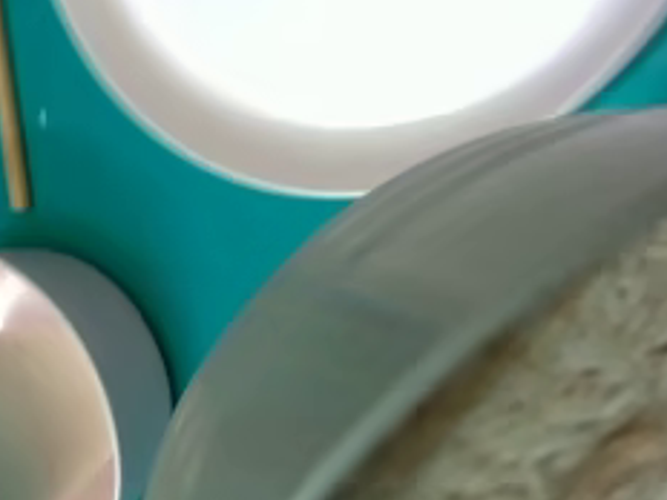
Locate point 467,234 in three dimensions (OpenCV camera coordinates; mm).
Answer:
(13, -2, 101)

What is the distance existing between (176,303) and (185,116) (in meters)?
0.07

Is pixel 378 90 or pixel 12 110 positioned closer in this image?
pixel 378 90

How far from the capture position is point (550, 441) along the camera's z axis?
4.66 inches

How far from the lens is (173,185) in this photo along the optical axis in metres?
0.30

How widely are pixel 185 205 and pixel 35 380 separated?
0.07m

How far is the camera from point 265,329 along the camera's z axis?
10.5 centimetres

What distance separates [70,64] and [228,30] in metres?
0.07

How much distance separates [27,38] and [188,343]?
0.395ft

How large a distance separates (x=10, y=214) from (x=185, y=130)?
0.325ft

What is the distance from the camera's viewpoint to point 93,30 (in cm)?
27.9

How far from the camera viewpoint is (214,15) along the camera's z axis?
0.901 feet

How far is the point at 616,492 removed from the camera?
122 millimetres

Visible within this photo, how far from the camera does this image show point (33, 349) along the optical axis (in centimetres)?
29.2

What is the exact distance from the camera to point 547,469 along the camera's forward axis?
0.12 metres

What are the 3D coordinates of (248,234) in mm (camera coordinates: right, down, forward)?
(-27, -5, 293)

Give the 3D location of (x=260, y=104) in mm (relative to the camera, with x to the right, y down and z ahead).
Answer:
(-22, -42, 274)

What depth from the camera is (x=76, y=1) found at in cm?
27.8
